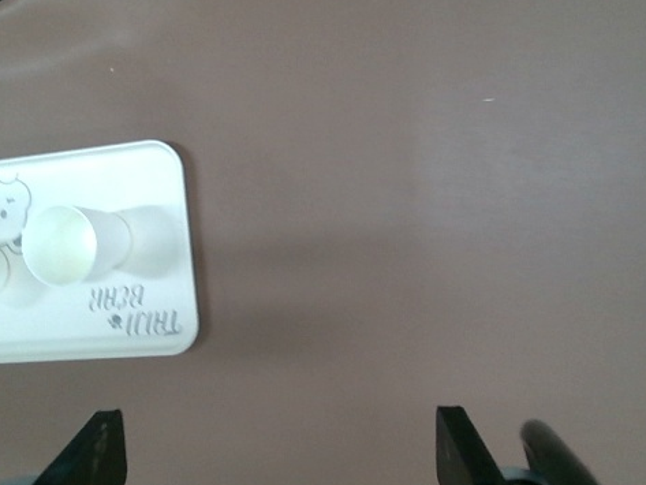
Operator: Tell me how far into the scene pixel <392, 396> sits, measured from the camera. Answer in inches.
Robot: 20.5 inches
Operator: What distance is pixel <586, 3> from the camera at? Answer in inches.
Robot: 18.4 inches
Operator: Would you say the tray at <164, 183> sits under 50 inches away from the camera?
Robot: Yes
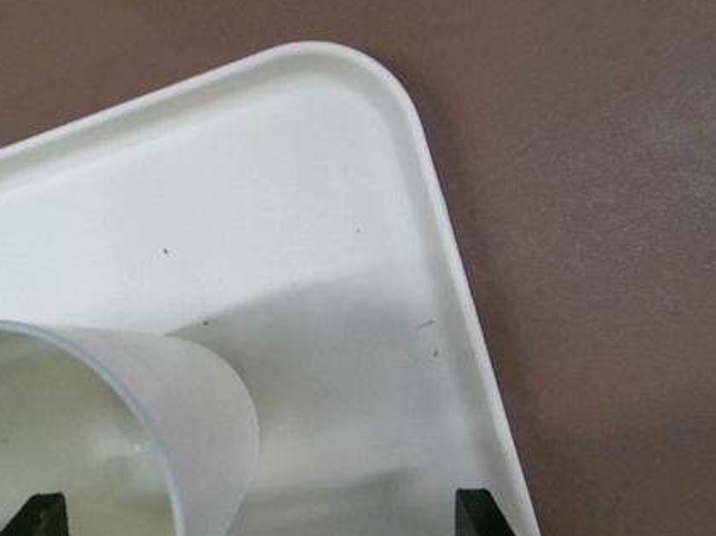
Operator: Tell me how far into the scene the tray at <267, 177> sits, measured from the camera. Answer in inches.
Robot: 7.6 inches
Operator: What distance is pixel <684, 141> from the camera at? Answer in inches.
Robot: 7.2 inches
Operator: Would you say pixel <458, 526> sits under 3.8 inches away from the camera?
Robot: No
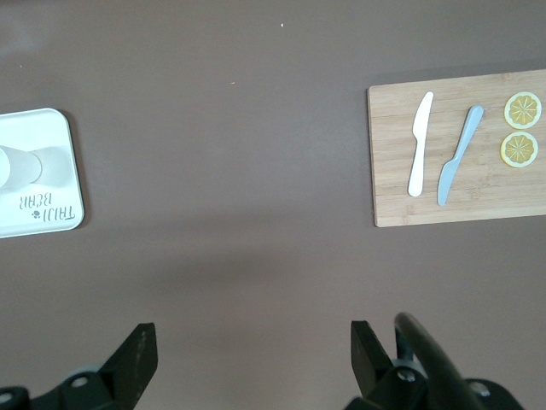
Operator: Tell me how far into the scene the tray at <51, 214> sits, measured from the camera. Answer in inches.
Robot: 24.0 inches
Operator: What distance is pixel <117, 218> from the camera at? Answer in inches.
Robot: 23.9 inches
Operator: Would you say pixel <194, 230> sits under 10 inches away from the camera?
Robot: No
